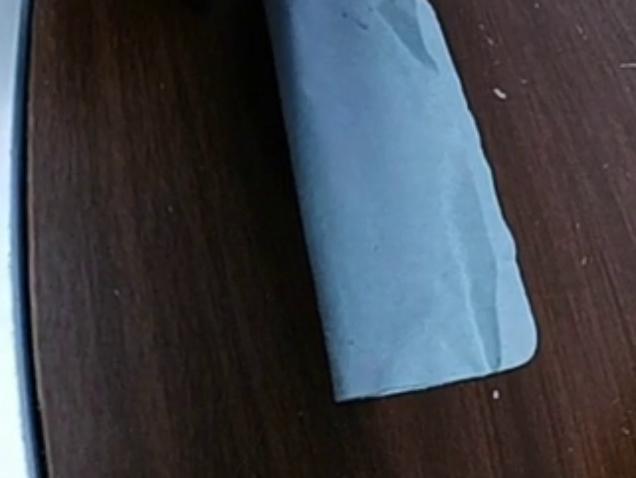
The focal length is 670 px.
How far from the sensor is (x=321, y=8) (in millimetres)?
209

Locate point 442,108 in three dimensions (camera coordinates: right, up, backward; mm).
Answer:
(40, 42, -210)

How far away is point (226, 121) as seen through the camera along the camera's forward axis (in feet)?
0.60

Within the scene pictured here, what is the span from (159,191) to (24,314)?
0.154 ft

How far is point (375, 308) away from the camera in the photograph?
0.17 meters

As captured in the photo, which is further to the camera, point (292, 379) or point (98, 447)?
point (292, 379)

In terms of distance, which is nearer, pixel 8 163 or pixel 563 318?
pixel 8 163

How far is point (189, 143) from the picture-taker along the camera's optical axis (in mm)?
177

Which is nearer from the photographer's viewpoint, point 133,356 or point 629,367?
point 133,356

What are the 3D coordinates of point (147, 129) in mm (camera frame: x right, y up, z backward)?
(-46, 29, -174)

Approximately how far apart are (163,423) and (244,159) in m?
0.07

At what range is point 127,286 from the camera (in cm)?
15.7

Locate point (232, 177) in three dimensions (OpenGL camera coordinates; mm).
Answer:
(-23, 16, -178)

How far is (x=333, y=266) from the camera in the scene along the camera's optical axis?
17.4cm

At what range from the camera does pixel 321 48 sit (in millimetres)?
203

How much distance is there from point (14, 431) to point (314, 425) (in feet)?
0.23

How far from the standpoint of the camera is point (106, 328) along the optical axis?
0.15m

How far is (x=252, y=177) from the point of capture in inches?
7.10

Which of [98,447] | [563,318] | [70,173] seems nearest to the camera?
[98,447]

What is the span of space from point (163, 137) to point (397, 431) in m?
0.10

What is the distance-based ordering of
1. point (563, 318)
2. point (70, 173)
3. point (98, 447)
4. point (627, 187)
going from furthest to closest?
1. point (627, 187)
2. point (563, 318)
3. point (70, 173)
4. point (98, 447)

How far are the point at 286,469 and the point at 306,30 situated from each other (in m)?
0.13

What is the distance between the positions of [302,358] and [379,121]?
77 mm
